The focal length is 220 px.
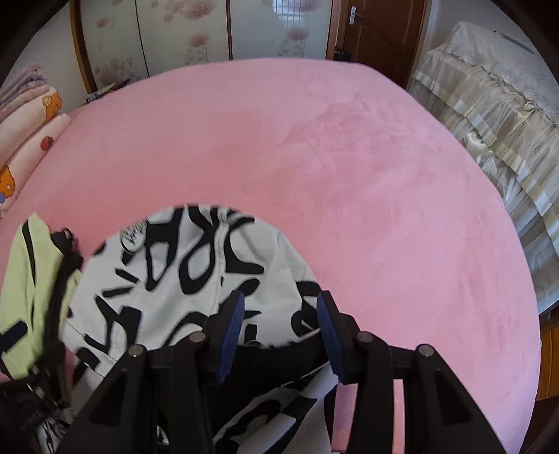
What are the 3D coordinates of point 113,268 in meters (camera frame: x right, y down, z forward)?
(-0.166, 0.028, 0.163)

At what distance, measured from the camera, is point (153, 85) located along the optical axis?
1.857 feet

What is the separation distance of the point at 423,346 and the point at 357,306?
113mm

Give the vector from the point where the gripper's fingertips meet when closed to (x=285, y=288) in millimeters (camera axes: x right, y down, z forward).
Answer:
(2, 0, 26)

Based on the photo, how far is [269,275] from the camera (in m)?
0.162

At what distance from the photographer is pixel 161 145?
312 mm

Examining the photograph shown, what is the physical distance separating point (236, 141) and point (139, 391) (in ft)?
1.096

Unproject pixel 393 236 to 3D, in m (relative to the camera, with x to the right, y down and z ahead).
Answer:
(0.125, -0.004, 0.213)

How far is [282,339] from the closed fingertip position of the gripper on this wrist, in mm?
32

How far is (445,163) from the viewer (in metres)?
0.294

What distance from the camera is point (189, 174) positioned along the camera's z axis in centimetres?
26.7

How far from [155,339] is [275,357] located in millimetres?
98

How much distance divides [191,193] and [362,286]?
22.3 cm

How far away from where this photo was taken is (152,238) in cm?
18.3

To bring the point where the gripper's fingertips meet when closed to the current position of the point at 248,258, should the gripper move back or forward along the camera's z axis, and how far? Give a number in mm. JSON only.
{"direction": "forward", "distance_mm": 41}

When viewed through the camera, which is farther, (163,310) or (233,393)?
(163,310)

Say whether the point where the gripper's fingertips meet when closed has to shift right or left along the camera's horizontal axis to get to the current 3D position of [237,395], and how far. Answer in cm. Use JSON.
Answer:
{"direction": "left", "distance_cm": 3.1}

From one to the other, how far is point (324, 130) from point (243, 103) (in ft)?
0.652

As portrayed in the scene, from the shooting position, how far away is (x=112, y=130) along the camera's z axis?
380 millimetres

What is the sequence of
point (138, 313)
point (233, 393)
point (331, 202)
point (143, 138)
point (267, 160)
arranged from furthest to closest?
point (143, 138)
point (267, 160)
point (331, 202)
point (138, 313)
point (233, 393)

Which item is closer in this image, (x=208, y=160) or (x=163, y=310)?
(x=163, y=310)

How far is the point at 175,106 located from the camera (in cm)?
40.5

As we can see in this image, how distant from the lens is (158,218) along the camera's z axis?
0.193 meters

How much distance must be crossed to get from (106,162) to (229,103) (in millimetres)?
292

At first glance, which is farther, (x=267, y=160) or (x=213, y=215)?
(x=267, y=160)

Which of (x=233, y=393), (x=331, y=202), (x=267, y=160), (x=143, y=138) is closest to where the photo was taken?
(x=233, y=393)

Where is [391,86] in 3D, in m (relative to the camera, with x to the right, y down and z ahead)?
(0.386, -0.534, 0.520)
